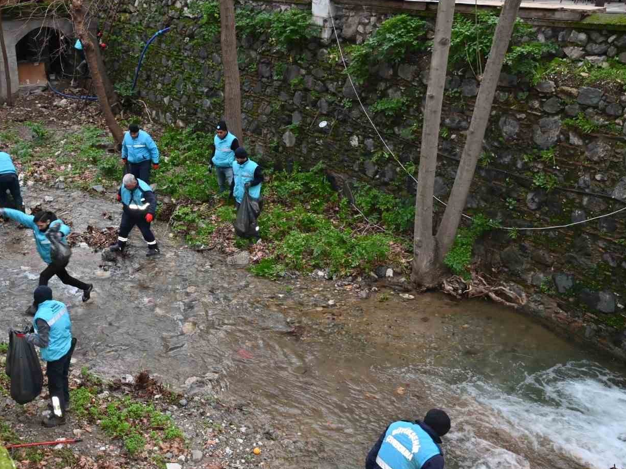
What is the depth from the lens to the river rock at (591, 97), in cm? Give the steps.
Edges: (577, 96), (602, 96)
Physical size across the line of sight ~ 29.8 cm
Size in pixels = 602 - 577 = 25 px
Focal length ~ 670 px
Depth = focal length * physical size / size in pixels = 670 * 29.8 / 25 = 798.6 cm
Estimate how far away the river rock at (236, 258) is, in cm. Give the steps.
Edges: (226, 260), (250, 257)
Physical size across the line of sight ~ 38.2 cm
Size in pixels = sqrt((250 - 226)**2 + (260 - 257)**2) = 24 px
Depth = focal length * physical size / size in pixels = 670 * 38.2 / 24 = 1066.4 cm
